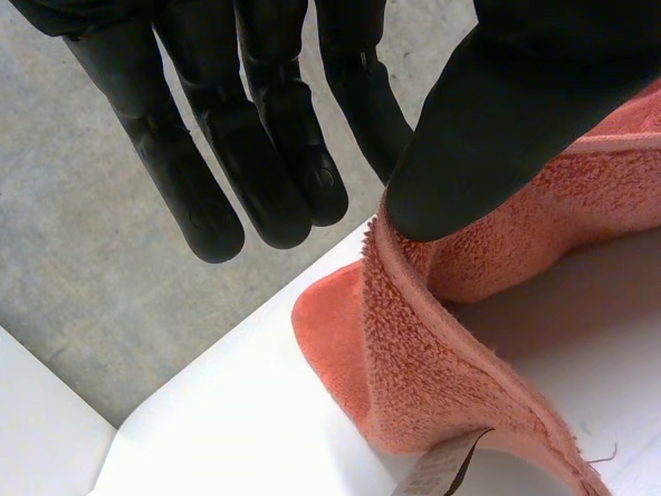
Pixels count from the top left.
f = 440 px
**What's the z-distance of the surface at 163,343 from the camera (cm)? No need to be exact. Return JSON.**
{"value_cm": 66}

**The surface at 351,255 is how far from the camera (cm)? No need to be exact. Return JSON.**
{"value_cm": 61}

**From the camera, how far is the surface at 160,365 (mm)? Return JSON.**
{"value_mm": 667}

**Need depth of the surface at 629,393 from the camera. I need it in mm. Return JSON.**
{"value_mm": 196}

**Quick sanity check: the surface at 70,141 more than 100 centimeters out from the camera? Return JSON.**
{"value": false}

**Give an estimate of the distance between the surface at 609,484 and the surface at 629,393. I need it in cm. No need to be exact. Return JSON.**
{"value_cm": 4}

